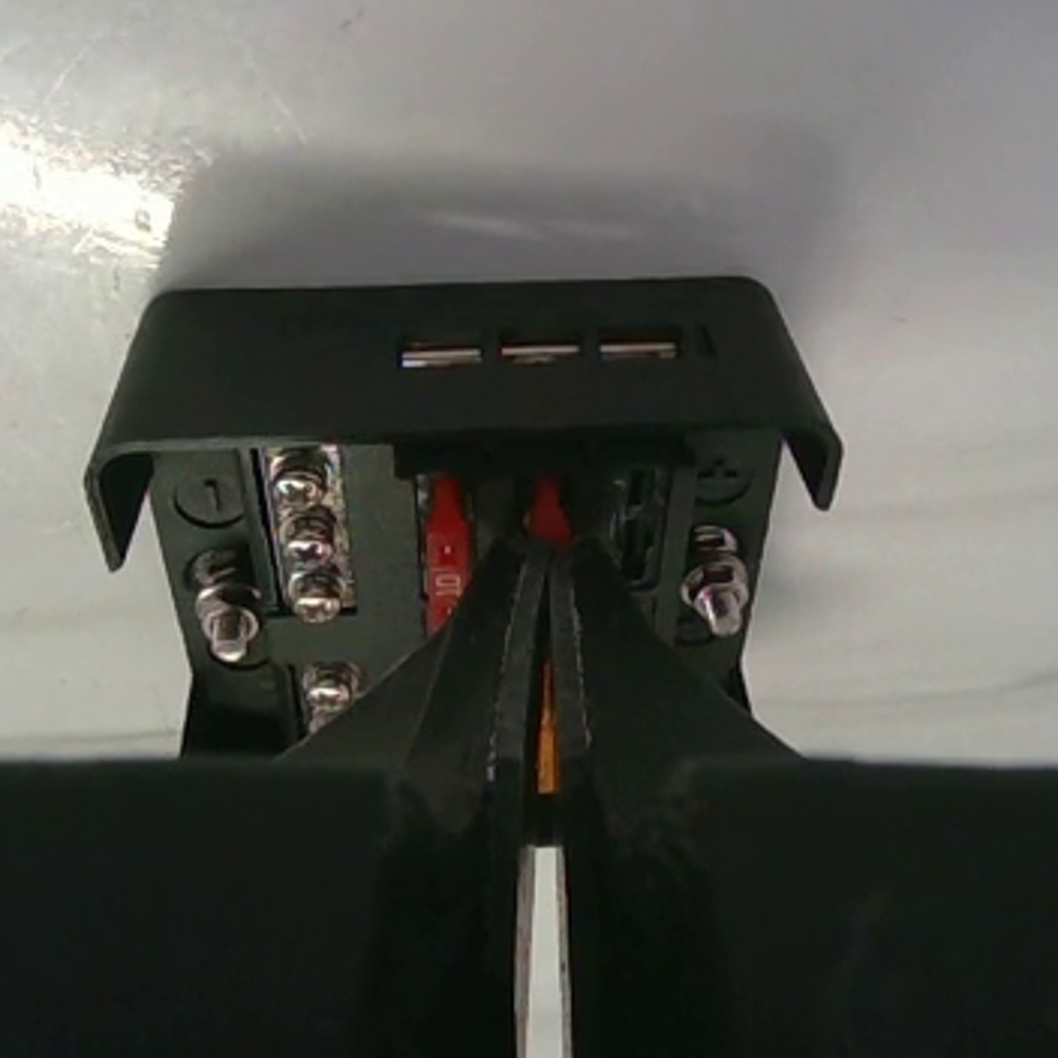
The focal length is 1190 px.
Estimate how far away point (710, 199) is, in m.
0.155
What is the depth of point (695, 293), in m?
0.159
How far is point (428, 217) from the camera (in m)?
0.153
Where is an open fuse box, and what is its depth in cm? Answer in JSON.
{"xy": [470, 410], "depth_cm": 13.9}
